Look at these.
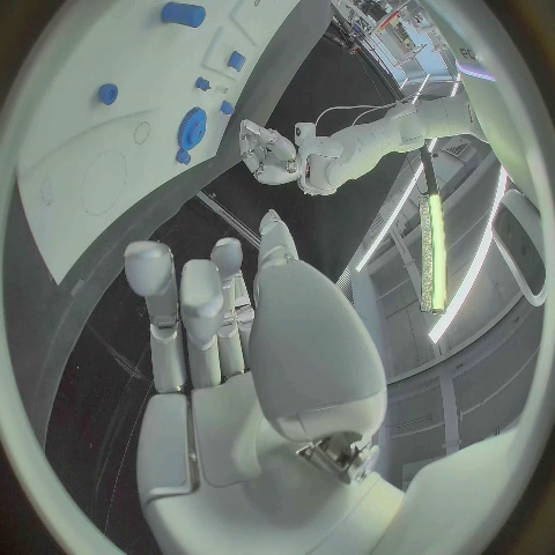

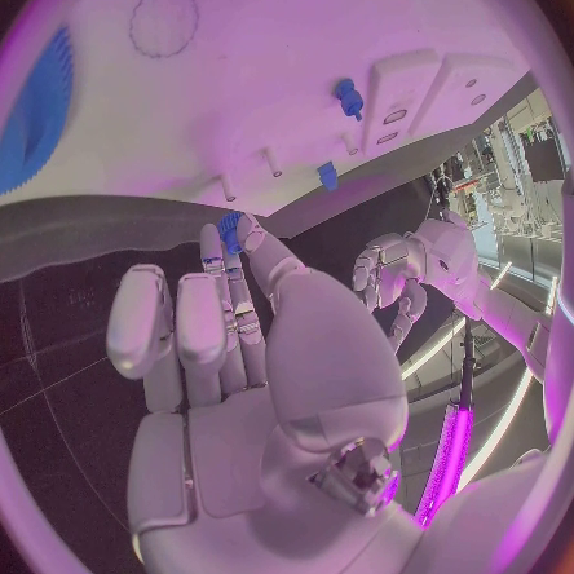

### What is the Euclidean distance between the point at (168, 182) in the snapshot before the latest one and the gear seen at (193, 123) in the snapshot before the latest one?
10.7cm

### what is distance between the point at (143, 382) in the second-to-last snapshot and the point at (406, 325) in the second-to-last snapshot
320.4cm

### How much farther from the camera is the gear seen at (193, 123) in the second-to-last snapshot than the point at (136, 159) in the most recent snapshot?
11.2cm

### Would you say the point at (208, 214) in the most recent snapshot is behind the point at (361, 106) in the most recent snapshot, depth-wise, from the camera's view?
yes

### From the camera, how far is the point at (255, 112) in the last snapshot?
8.5cm

